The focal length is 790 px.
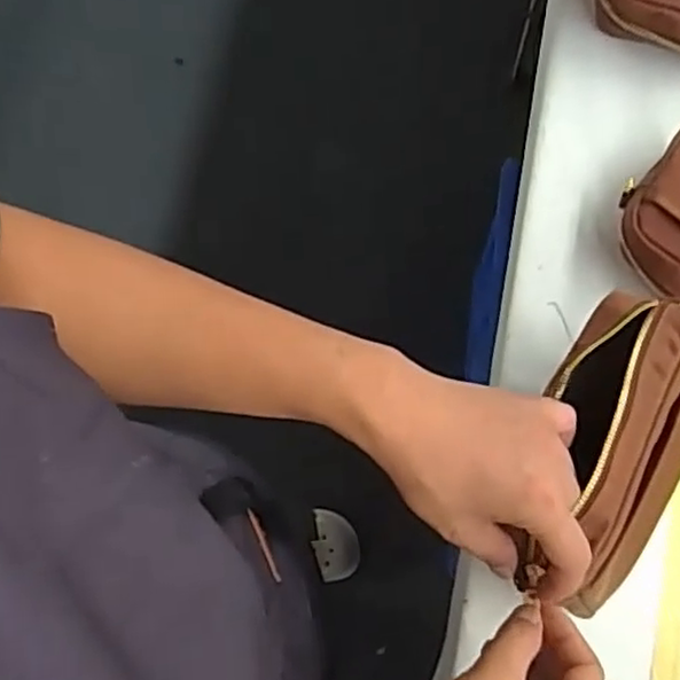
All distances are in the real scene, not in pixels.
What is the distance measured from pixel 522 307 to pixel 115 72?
145.2 centimetres

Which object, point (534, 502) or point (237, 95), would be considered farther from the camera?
point (237, 95)

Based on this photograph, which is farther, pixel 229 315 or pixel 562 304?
pixel 562 304

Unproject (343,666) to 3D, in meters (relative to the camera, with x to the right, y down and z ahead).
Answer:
(0.007, 0.518, 1.235)

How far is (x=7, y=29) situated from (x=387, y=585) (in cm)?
134.7

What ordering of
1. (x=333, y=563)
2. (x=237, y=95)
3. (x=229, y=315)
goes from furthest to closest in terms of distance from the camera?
(x=237, y=95), (x=333, y=563), (x=229, y=315)

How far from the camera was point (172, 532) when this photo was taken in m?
0.313

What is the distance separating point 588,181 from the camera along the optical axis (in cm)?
59.1

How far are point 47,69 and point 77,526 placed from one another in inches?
66.93

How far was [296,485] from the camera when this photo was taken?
4.082ft

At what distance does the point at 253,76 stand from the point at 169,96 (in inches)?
7.74

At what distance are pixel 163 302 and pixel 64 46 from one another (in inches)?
60.99

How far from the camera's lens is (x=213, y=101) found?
1.826m

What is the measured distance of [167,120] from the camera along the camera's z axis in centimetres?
186.1

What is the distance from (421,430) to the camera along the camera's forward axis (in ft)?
1.223

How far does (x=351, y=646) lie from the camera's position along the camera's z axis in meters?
1.240

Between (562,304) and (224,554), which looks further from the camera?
(562,304)

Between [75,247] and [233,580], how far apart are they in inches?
6.88

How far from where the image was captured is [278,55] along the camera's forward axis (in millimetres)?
1742

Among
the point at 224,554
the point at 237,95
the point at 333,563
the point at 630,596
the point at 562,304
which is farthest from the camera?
the point at 237,95

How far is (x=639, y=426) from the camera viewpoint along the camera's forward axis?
41.7 centimetres

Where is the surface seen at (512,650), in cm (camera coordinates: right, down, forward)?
(8.6, 15.5, 38.1)

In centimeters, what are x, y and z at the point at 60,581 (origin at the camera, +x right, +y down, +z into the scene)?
(-8.4, 7.3, 24.4)
